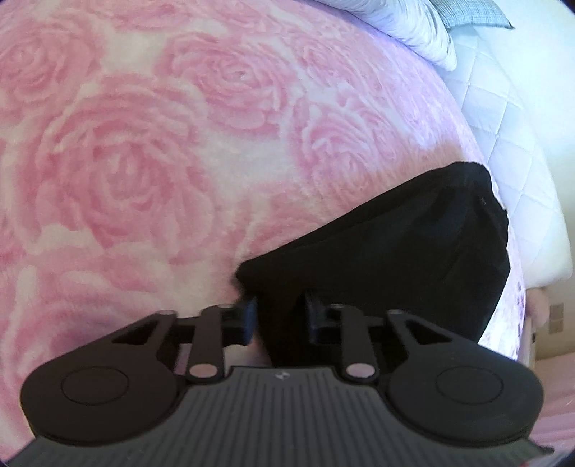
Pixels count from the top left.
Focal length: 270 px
From where the picture was taken, the surface at 244,3 is about 23.4 centimeters away.
The surface at 252,202 and the surface at 231,158 are 3.2 centimeters apart.
The actual distance between the surface at 344,258 and the surface at 244,3 is close to 31.1 centimeters.
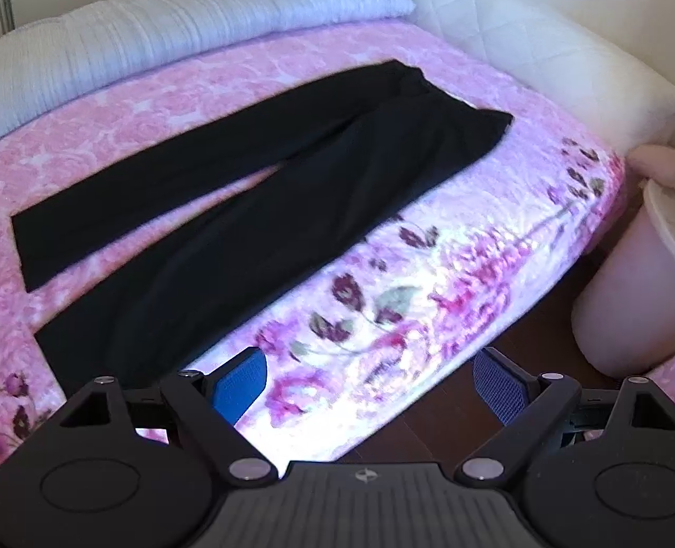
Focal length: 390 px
From where the picture was taken, the surface at 638,32 is about 73.4 centimeters away.
The surface at 638,32 and the surface at 147,84 are 137.2 centimeters apart.
The actual distance between the surface at 83,254 and the surface at 282,404 is close to 38.8 centimeters.
